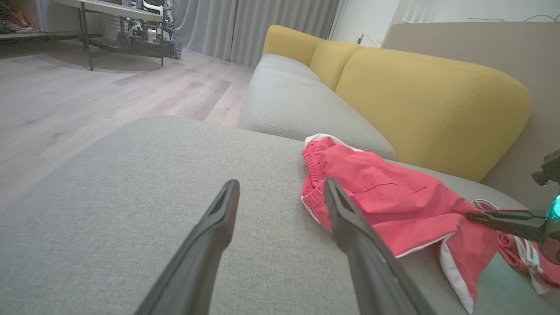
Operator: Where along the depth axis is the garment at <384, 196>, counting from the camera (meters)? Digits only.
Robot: 0.30
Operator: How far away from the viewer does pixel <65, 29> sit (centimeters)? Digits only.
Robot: 174
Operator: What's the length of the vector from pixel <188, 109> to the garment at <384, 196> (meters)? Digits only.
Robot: 1.43
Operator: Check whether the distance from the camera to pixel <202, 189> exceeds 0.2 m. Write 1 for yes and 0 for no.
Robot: 1
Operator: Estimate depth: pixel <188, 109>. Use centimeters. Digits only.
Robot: 143
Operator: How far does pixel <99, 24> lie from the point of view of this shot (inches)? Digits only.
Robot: 96
